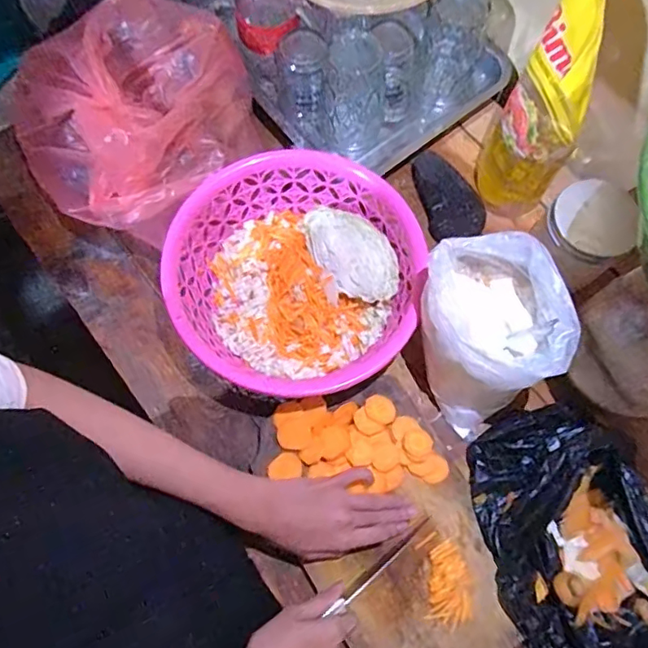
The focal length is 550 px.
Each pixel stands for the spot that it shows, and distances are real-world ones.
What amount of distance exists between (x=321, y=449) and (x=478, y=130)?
1.517 feet

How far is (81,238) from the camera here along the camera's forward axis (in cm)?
65.0

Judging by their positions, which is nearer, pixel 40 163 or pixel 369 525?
pixel 369 525

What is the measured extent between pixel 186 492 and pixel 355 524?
0.518 ft

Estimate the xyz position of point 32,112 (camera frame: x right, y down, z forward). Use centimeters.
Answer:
(-34.4, -24.9, 64.4)

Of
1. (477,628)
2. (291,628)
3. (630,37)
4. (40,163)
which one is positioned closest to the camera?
(291,628)

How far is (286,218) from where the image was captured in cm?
64.4

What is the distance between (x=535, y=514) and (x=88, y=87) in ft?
2.099

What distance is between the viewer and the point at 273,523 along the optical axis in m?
0.479

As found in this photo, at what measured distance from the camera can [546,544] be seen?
527 mm

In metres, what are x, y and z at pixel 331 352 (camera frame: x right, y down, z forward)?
(0.008, 0.030, 0.582)

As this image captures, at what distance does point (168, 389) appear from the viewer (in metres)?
0.600

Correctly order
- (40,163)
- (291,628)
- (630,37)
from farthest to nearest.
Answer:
(40,163)
(630,37)
(291,628)

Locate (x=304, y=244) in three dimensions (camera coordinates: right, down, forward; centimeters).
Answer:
(-2.2, -9.1, 62.6)

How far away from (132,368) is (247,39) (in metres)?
0.431

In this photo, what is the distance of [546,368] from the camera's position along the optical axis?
17.33 inches

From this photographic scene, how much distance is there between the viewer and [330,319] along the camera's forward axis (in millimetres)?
606

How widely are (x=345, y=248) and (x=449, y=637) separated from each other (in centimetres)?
39.2

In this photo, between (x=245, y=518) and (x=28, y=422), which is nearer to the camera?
(x=28, y=422)

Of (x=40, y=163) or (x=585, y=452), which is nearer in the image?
(x=585, y=452)

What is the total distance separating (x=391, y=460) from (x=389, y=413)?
0.157 feet

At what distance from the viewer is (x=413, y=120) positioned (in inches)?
27.33

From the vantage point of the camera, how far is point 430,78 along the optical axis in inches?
25.86
